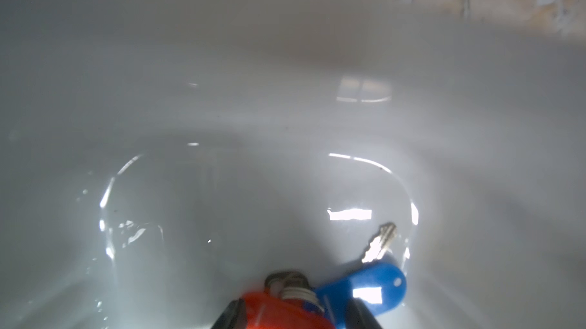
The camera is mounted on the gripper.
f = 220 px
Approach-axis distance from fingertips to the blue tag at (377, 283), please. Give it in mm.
8 mm.
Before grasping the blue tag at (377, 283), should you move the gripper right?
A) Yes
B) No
A
